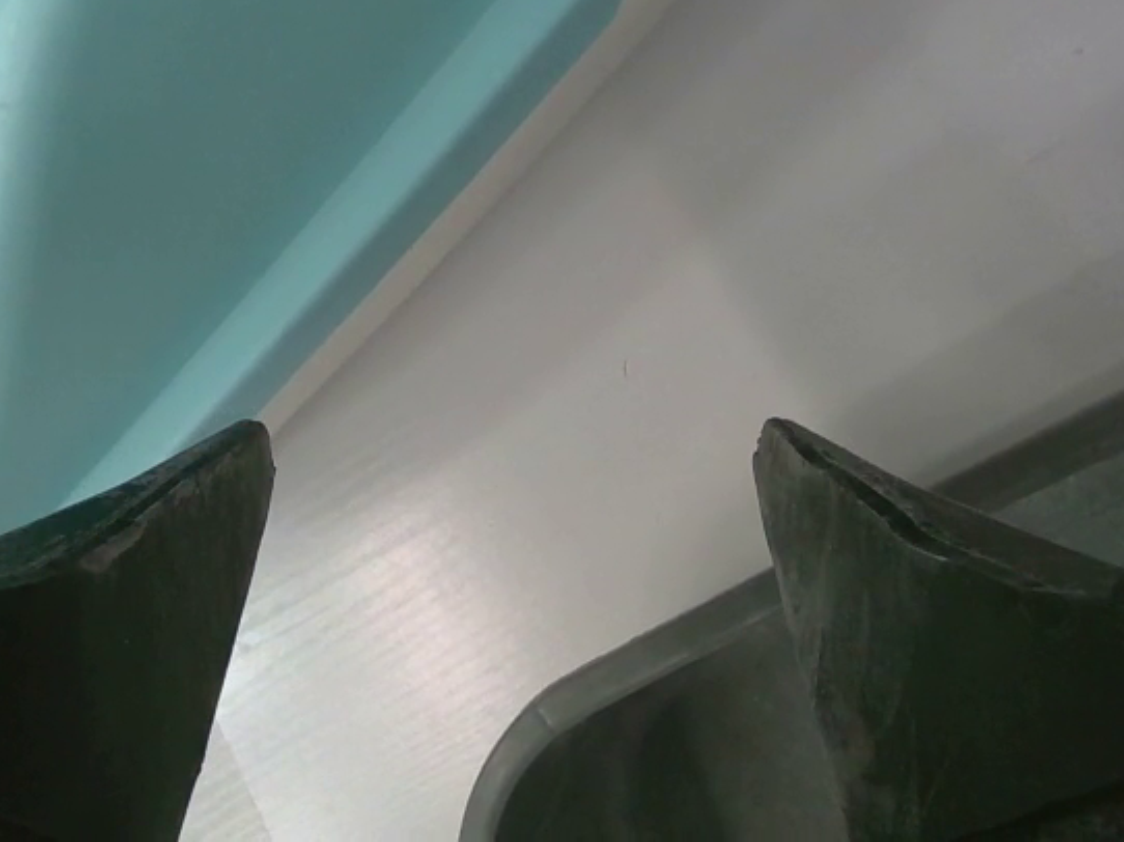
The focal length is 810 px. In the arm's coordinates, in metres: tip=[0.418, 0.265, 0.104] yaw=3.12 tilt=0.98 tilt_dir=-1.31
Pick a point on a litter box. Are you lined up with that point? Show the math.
Litter box: at (254, 73)
Spot straight below the gripper: (627, 413)
Error right in the picture ≈ -0.029 m
Error up in the picture ≈ 0.059 m
Picture right, in the arm's axes = (cos(yaw), sin(yaw)) = (cos(3.12), sin(3.12)) = (-1.000, 0.022)
Picture up, in the arm's axes = (-sin(yaw), cos(yaw)) = (-0.022, -1.000)
Move = error right × picture right + error up × picture up = -0.029 × (-1.000, 0.022) + 0.059 × (-0.022, -1.000) = (0.028, -0.060) m
New position = tip + move = (0.418, 0.265) + (0.028, -0.060) = (0.446, 0.205) m
Length of the move = √(0.028² + (-0.060)²) = 0.066 m
Lined up (within 0.02 m)? 0.066 ≥ 0.02, so no
